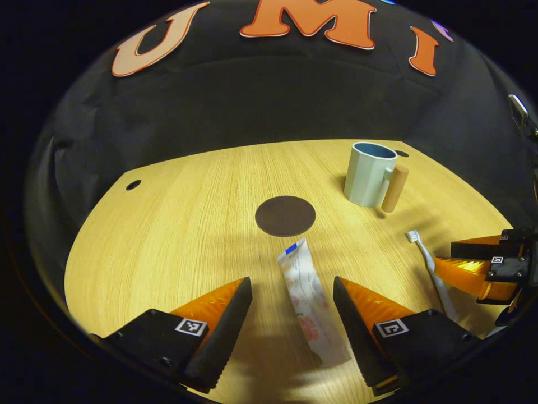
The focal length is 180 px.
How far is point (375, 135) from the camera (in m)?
0.551
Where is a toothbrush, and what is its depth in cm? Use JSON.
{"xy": [413, 237], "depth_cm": 21.1}
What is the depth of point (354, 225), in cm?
24.4
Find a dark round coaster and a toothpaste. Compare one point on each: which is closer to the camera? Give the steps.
Dark round coaster: pixel (286, 212), depth ≈ 26.3 cm
Toothpaste: pixel (311, 306), depth ≈ 14.4 cm
Depths: 14.4 < 26.3
Answer: toothpaste
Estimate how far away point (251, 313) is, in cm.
14.8
